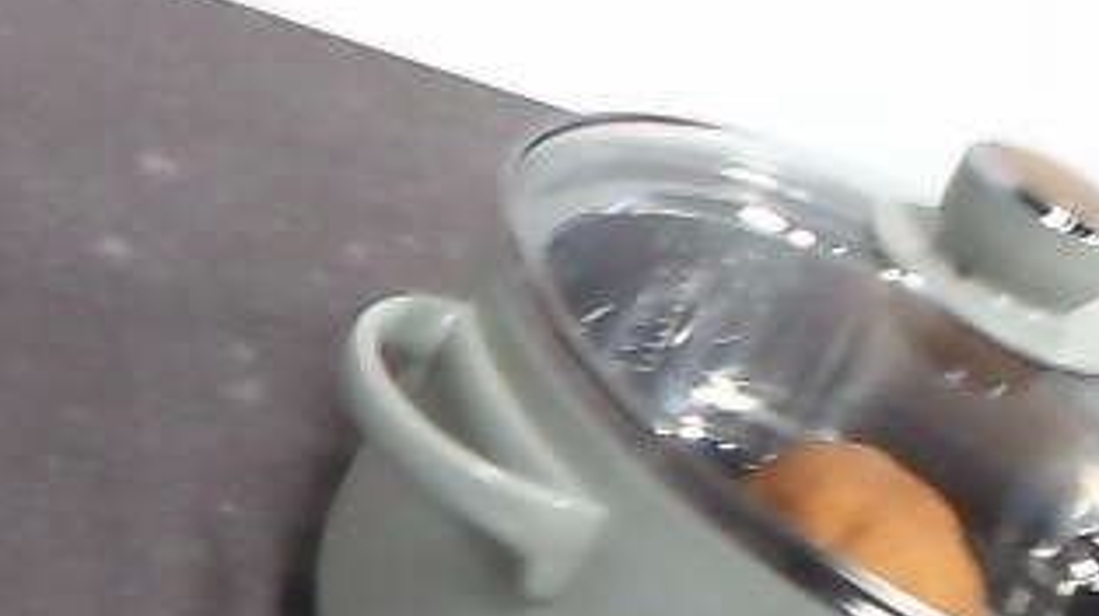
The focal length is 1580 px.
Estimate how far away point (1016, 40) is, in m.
0.933
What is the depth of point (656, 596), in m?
0.301
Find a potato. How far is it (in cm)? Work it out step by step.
Position in the image: (873, 523)
Edge pixels: (781, 454), (984, 584)
Size in the image = √((984 - 781)² + (584 - 454)²) = 241 px
Real size ≈ 6.3 cm
Distance = focal length · real size / size in the image = 1580 · 6.3 / 241 = 41.3 cm
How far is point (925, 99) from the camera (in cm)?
94.4
